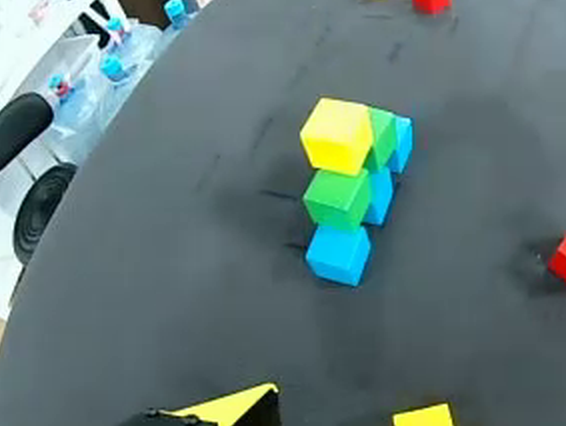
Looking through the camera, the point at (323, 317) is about 27.2 cm away.
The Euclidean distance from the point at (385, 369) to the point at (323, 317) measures 5.4 cm.
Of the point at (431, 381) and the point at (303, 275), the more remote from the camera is the point at (303, 275).
